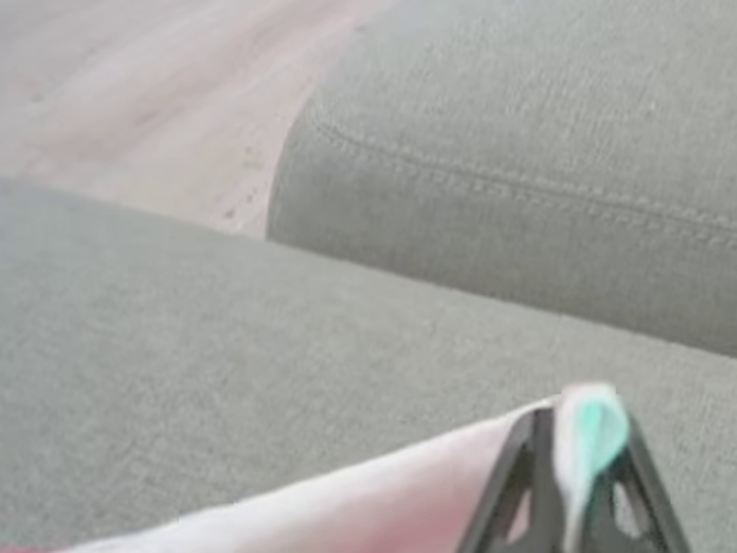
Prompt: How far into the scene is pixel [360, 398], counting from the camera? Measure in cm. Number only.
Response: 21.0

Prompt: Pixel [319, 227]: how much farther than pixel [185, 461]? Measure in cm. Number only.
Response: 22.7

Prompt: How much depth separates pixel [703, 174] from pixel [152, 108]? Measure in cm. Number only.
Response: 85.8

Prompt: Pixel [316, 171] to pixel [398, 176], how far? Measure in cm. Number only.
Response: 4.7

